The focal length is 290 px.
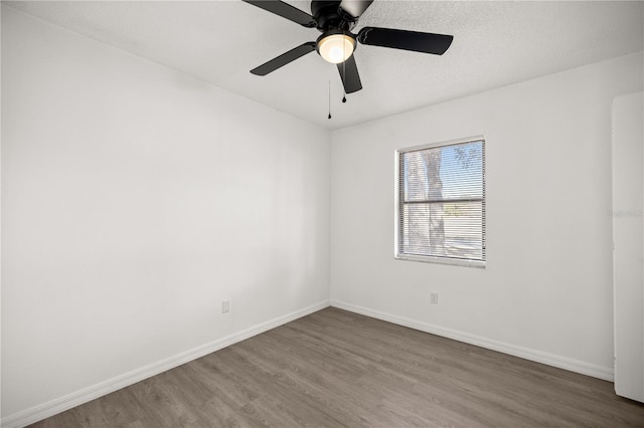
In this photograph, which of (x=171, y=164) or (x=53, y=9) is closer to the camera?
(x=53, y=9)

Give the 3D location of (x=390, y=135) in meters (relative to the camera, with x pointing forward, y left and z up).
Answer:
(3.70, -0.88, 1.01)

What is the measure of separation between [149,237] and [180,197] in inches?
17.3

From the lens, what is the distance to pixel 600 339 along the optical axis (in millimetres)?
2408

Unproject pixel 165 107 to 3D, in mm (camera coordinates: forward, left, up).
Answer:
(2557, 1383, 947)

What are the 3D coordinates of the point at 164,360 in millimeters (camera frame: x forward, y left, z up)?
(2502, 1362, -1266)

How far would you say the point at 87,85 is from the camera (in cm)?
212

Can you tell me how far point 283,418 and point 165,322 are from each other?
132 cm

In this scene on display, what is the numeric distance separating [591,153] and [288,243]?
3.12 metres

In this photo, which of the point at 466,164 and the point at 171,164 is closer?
the point at 171,164

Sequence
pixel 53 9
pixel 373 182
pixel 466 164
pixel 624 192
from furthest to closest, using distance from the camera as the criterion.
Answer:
1. pixel 373 182
2. pixel 466 164
3. pixel 624 192
4. pixel 53 9

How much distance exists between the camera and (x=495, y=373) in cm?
246

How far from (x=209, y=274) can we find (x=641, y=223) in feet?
11.8

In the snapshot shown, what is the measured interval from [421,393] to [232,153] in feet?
9.10

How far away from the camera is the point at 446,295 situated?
3236 millimetres

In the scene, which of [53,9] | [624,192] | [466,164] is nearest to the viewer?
[53,9]

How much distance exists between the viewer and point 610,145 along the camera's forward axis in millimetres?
2387

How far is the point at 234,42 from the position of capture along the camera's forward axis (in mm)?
2182

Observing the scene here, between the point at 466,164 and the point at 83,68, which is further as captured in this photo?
the point at 466,164

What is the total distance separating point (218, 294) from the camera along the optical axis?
9.59 ft

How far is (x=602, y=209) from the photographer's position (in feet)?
7.94

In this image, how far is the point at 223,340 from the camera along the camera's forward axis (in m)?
2.94

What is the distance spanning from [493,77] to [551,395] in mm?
2684
